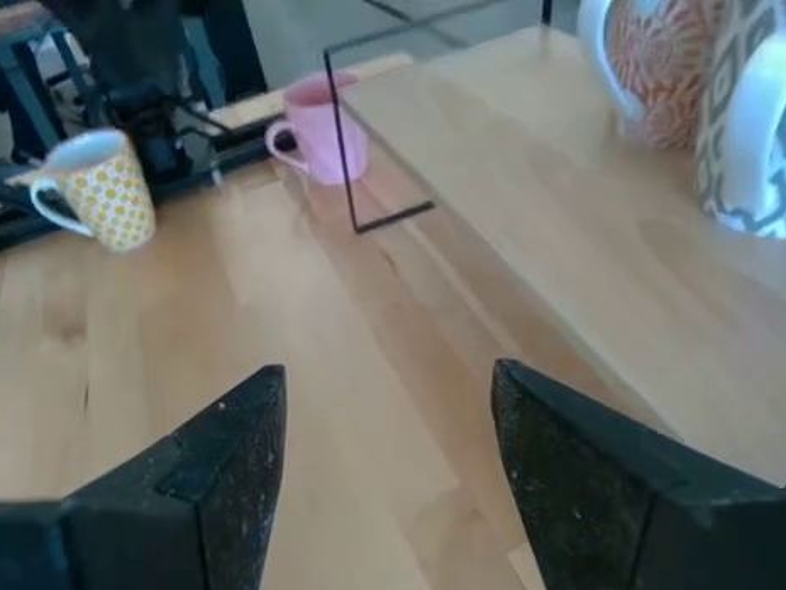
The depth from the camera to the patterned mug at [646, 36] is 283 mm.
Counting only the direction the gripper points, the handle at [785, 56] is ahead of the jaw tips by 127 mm.
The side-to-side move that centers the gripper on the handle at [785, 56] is 158 mm right.
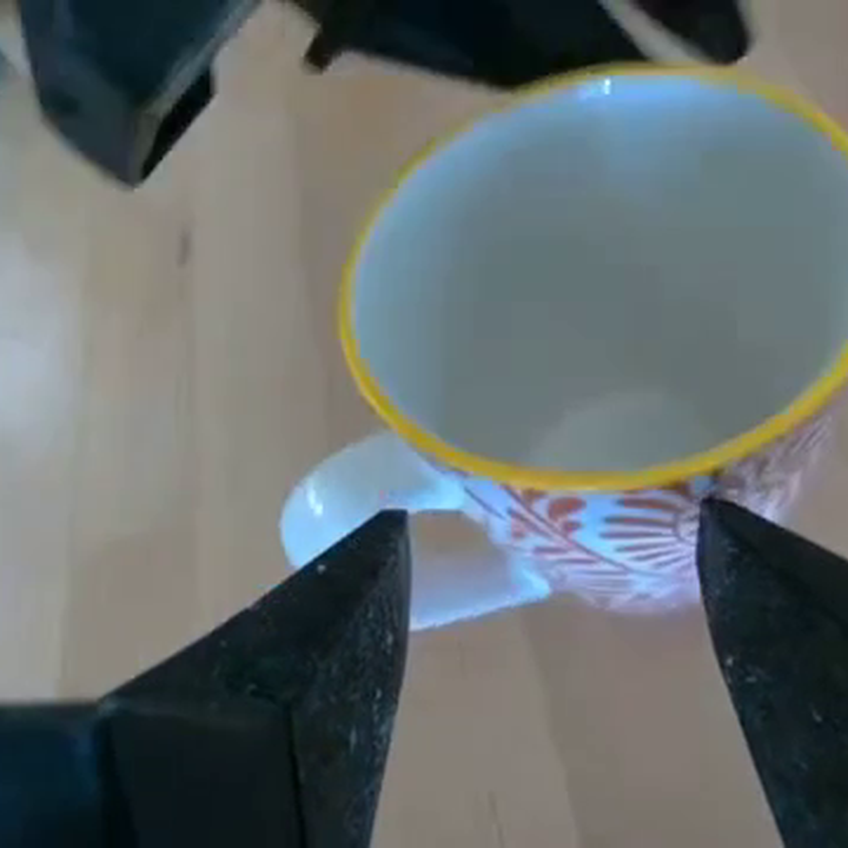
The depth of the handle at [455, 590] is 209 mm.
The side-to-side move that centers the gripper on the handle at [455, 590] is 15 mm left.
